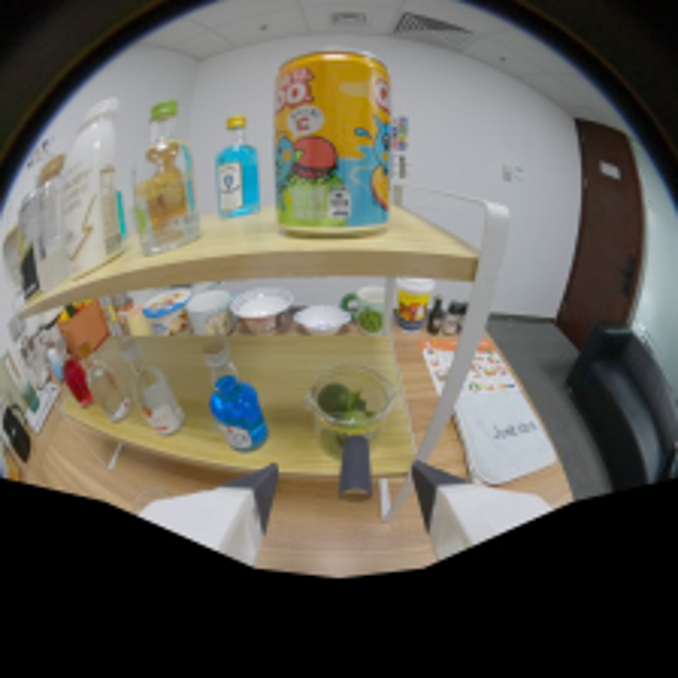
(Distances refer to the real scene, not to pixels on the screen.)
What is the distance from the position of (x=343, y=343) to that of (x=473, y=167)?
1.97 m

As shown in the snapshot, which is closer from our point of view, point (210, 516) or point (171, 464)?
point (210, 516)

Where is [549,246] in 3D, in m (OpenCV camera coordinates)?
(1.944, -0.873, 1.727)

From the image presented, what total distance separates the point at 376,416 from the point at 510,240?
7.530 ft

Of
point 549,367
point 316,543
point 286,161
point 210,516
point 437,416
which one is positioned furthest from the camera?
point 549,367

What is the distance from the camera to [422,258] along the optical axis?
0.09 m

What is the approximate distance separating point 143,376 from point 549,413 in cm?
184.0

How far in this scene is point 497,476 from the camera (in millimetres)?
298

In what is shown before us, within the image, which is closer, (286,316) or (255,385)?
(255,385)

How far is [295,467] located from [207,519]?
136 mm

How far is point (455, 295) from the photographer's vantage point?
209.2cm

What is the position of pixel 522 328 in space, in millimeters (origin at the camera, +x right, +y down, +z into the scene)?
(1690, -115, 2019)

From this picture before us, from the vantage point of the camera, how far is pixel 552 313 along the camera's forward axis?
6.938 ft

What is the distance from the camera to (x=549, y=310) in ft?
6.87

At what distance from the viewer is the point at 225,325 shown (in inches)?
23.69

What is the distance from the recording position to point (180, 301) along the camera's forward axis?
22.37 inches

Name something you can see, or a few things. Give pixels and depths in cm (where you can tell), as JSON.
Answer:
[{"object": "dark chair", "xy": [622, 416]}, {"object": "white shelf post", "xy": [470, 340], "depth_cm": 11.0}, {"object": "brown door", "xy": [606, 213]}, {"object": "large yellow can", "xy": [334, 140], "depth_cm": 7.9}, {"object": "blue bottle", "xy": [234, 413], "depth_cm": 17.7}]

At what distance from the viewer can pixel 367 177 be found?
0.09 m
